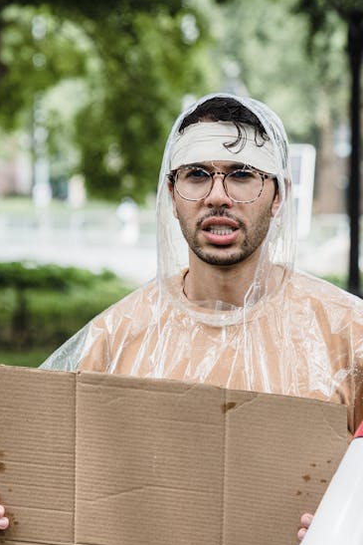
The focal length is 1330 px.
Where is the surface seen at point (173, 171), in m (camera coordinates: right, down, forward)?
(-0.02, -0.19, 2.56)

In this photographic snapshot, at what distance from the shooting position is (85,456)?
2.27m

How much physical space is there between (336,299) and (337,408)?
42 centimetres

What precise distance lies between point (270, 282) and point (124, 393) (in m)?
0.45

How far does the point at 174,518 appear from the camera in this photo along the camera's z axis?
2231 mm

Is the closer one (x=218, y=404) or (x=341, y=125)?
(x=218, y=404)

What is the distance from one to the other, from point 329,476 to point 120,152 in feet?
74.6

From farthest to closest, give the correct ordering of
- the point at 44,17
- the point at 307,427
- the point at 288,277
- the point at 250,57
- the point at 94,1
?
the point at 250,57, the point at 44,17, the point at 94,1, the point at 288,277, the point at 307,427

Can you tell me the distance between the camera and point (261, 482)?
219 cm

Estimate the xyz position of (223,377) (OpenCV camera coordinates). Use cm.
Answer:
(8, 19, 245)

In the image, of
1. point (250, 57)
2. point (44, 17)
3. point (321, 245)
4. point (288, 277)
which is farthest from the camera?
point (250, 57)

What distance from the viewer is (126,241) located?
52.0 m

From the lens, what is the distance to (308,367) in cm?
247

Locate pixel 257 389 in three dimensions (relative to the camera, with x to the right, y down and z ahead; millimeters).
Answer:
(139, 215, 2444)

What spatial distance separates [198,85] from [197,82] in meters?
0.16

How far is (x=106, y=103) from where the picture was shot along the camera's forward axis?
79.4 ft

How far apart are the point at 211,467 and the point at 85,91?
27.6 m

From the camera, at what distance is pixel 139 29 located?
21.4 meters

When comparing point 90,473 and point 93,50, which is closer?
point 90,473

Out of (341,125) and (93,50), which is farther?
(341,125)

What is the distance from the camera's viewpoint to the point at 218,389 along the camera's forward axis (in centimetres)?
218

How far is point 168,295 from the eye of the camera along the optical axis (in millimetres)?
2592

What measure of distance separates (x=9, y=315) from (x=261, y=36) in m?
24.9
